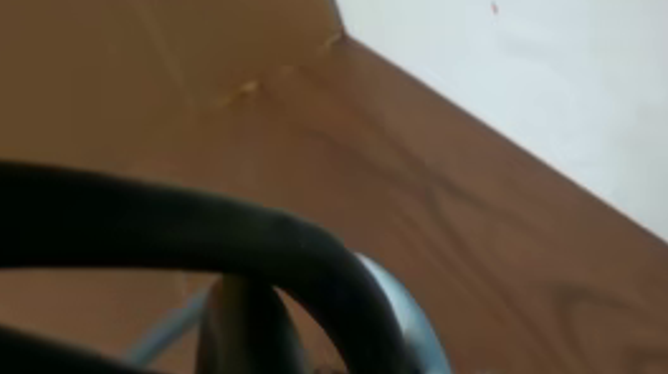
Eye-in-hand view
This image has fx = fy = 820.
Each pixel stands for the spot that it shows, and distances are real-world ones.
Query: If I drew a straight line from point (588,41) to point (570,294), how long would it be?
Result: It comes to 21.3cm.
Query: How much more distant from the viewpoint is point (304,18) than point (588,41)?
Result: About 42.4cm.
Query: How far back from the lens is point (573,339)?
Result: Looks like 64.9cm.
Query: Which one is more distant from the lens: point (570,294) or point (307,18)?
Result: Point (307,18).
